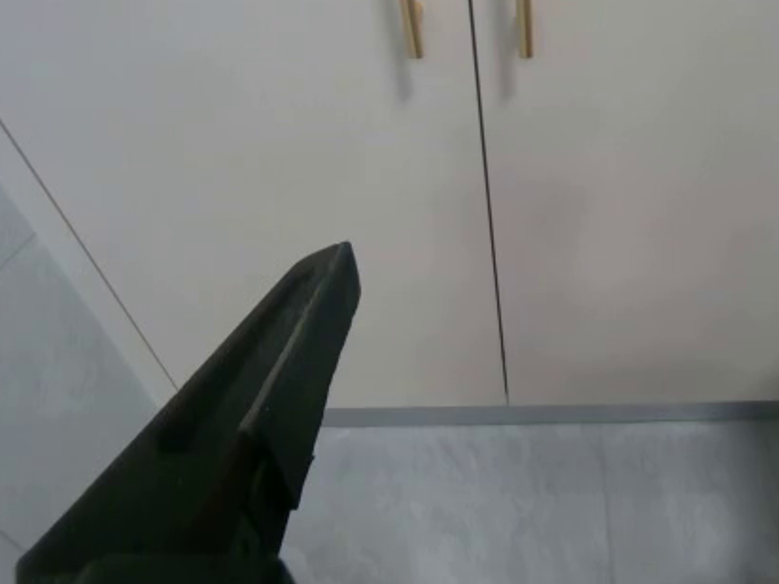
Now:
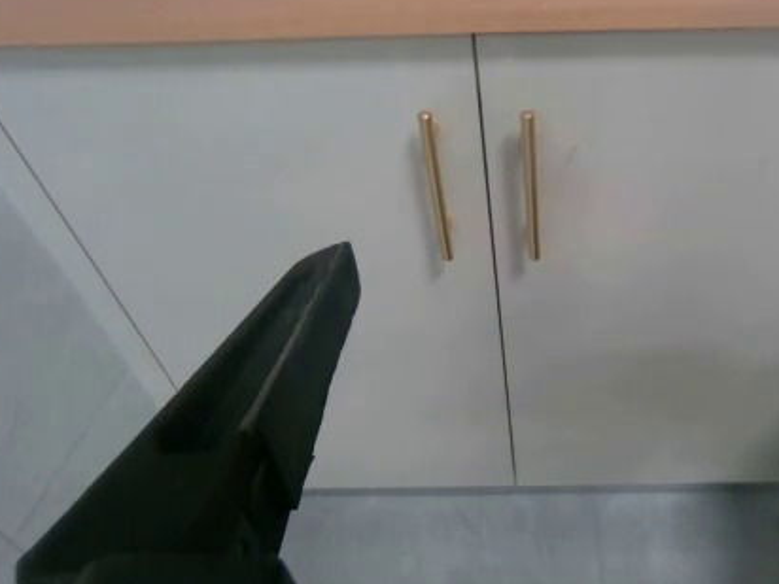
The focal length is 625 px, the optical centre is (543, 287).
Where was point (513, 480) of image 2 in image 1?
[505, 400]
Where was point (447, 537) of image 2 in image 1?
[428, 469]
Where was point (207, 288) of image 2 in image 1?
[124, 119]
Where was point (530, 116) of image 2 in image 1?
out of view
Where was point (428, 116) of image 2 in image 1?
out of view
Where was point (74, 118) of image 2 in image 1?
out of view
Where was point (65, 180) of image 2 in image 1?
out of view
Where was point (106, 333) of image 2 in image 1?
[0, 177]
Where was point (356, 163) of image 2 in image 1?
out of view
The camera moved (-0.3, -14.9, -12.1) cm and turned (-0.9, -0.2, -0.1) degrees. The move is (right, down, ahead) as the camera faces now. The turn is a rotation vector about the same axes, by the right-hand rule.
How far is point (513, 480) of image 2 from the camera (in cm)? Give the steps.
In image 1: (505, 400)
Lens distortion: small
With the camera's turn undone = (505, 400) rotated by (0.9, 0.2, 0.1) degrees = (507, 390)
Shift in y = 390 − 480 = -90 px
Pixels from centre = 390 − 287 = 103 px
Depth = (focal length × move down − pixels from centre × move ahead) ÷ shift = (625 × (-14.9) − 103 × (-12.1)) ÷ (-90) = (-9312.5 − (-1246.3)) ÷ (-90) = -8066.2 ÷ (-90) = 89.6 cm
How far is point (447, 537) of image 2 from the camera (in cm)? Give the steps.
In image 1: (428, 469)
Lens distortion: small
With the camera's turn undone = (428, 469) rotated by (0.9, 0.2, 0.1) degrees = (430, 458)
Shift in y = 458 − 537 = -79 px
Pixels from centre = 458 − 287 = 171 px
Depth = (focal length × move down − pixels from centre × move ahead) ÷ shift = (625 × (-14.9) − 171 × (-12.1)) ÷ (-79) = (-9312.5 − (-2069.1)) ÷ (-79) = -7243.4 ÷ (-79) = 91.7 cm
